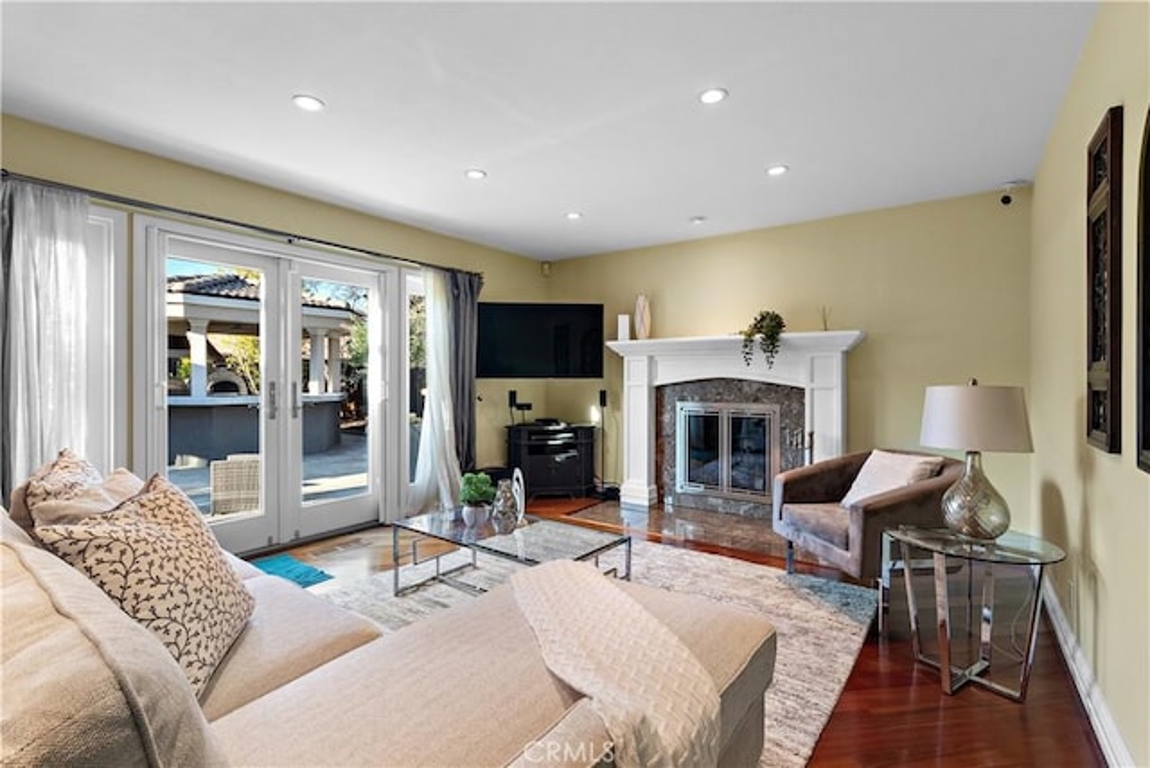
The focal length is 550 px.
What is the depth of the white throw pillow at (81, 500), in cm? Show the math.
Opposite edges: (33, 523), (140, 478)
Actual span ≈ 29.3 cm
Span in pixels = √((140 - 33)² + (523 - 478)²) = 116 px
Distance = focal length · actual span / span in pixels = 550 · 29.3 / 116 = 138.9 cm
